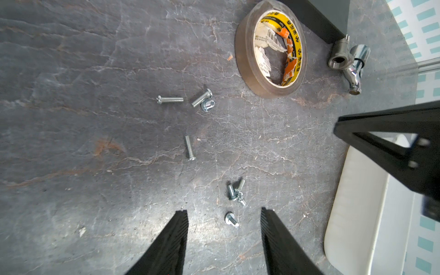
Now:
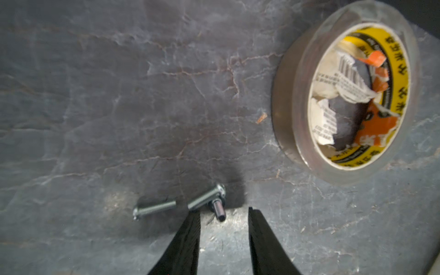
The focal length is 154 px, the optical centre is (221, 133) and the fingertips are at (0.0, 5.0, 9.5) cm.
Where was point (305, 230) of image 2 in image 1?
[261, 137]
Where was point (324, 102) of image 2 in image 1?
[262, 49]
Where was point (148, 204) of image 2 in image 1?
[166, 96]
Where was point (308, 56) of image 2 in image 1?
[250, 19]
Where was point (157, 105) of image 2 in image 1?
[171, 36]
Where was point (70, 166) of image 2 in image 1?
[117, 63]
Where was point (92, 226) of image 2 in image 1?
[128, 107]
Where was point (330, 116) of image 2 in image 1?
[266, 60]
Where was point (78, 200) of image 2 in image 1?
[120, 86]
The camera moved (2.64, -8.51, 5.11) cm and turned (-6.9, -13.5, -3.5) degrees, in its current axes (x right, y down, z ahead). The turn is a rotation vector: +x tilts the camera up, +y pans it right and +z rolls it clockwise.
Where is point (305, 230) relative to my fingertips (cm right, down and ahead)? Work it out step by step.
Same point in image 1: (261, 137)
Lens distortion: small
With the camera's turn undone = (261, 137) rotated by (6.9, 13.5, 3.5) degrees = (304, 122)
Parallax in y = 122 - 230 = -108 px
Pixels from centre = 122 - 133 = -11 px
Depth = (focal length × move down - pixels from centre × move ahead) / parallax = (154 × (-8.51) - (-11) × 5.11) / (-108) = (-1310.54 - (-56.21)) / (-108) = -1254.33 / (-108) = 11.6 cm
Right of the camera ≈ 6.4 cm
Down from the camera ≈ 6.9 cm
From the fingertips = (right, down, depth) - fingertips = (6.4, 6.9, 11.6) - (0.0, 5.0, 9.5) = (6.4, 1.9, 2.1) cm
Between the fingers? no
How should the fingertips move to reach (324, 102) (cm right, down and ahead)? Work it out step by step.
Same point in image 1: (262, 49)
Lens distortion: small, but non-square pixels can throw off triangulation
Depth ≈ 9.5 cm
Right of the camera = (x - centre x) × depth / focal length = (324 - 221) × 9.5 / 154 = 6.4 cm
Down from the camera = (y - centre y) × depth / focal length = (102 - 133) × 9.5 / 154 = -1.9 cm
From the fingertips = (right, down, depth) - fingertips = (6.4, -1.9, 9.5) - (0.0, 5.0, 9.5) = (6.4, -6.9, 0.0) cm
Between the fingers? no
